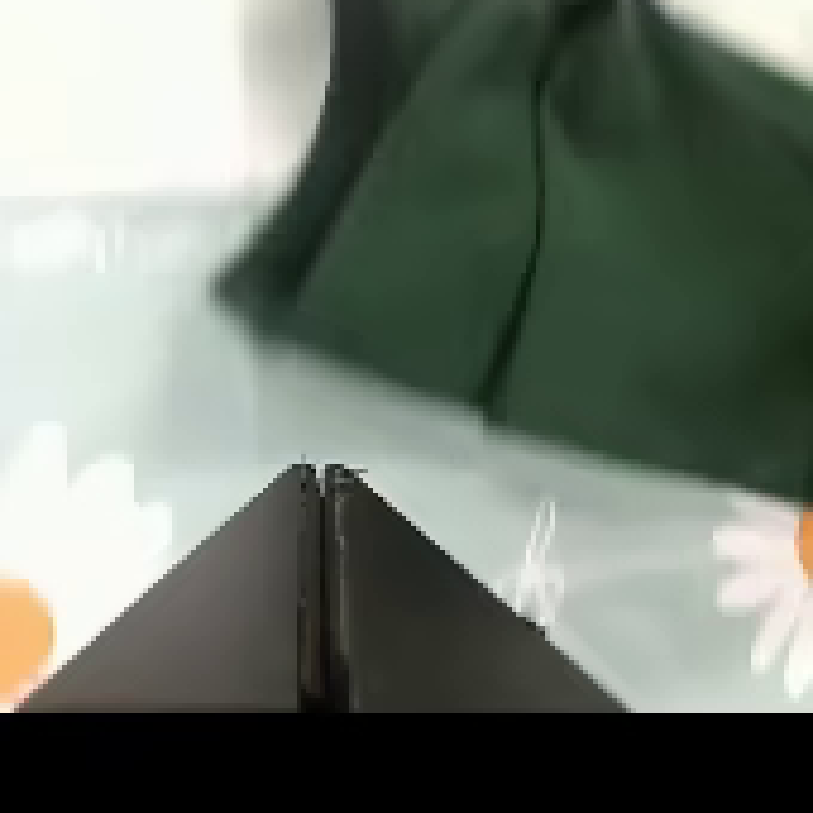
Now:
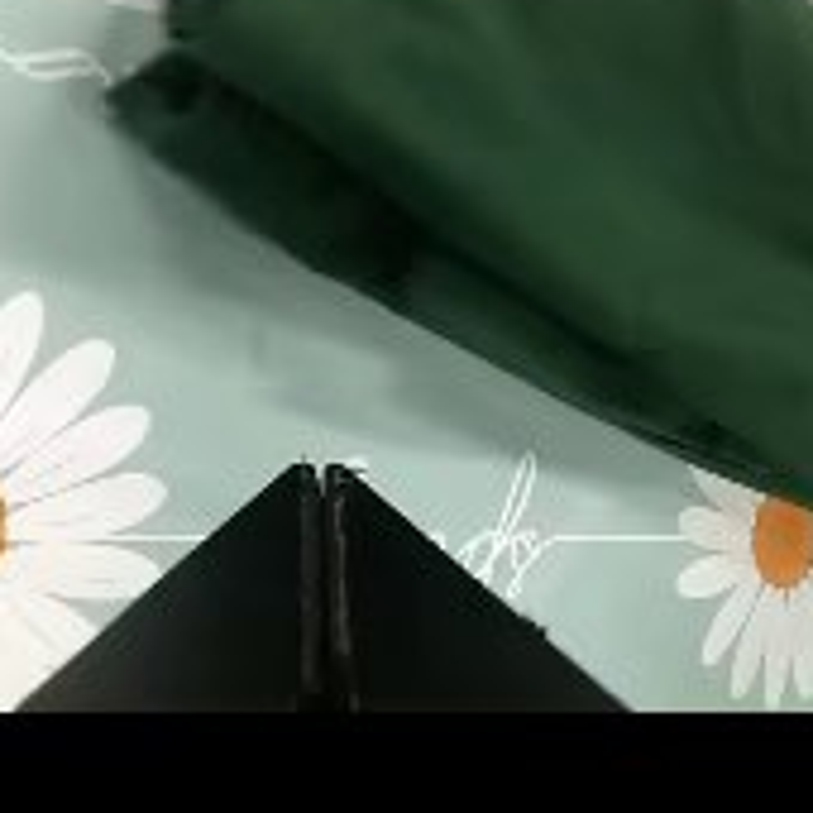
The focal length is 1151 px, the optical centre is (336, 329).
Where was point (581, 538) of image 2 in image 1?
[610, 568]
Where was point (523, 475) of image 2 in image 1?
[543, 517]
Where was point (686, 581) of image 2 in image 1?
[726, 595]
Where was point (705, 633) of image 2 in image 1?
[752, 642]
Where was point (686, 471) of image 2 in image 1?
[718, 491]
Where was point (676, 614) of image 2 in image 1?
[719, 628]
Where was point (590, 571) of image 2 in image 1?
[623, 598]
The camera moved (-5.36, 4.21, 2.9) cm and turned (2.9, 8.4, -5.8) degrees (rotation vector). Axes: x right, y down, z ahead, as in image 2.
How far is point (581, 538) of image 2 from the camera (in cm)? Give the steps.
Match in image 1: (610, 568)
Lens distortion: small
Without the rotation = (610, 568) rotated by (-2.9, -8.4, 5.8) degrees = (411, 641)
Disparity in x = 411 - 581 = -170 px
Pixels from centre = 411 - 336 = 75 px
Depth = (focal length * move right - pixels from centre * move ahead) / disparity = (1151 * (-5.36) - 75 * 2.9) / (-170) = (-6169.36 - 217.5) / (-170) = -6386.86 / (-170) = 37.6 cm
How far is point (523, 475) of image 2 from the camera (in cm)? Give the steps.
Match in image 1: (543, 517)
Lens distortion: small
Without the rotation = (543, 517) rotated by (-2.9, -8.4, 5.8) degrees = (351, 586)
Disparity in x = 351 - 523 = -172 px
Pixels from centre = 351 - 336 = 15 px
Depth = (focal length * move right - pixels from centre * move ahead) / disparity = (1151 * (-5.36) - 15 * 2.9) / (-172) = (-6169.36 - 43.5) / (-172) = -6212.86 / (-172) = 36.1 cm
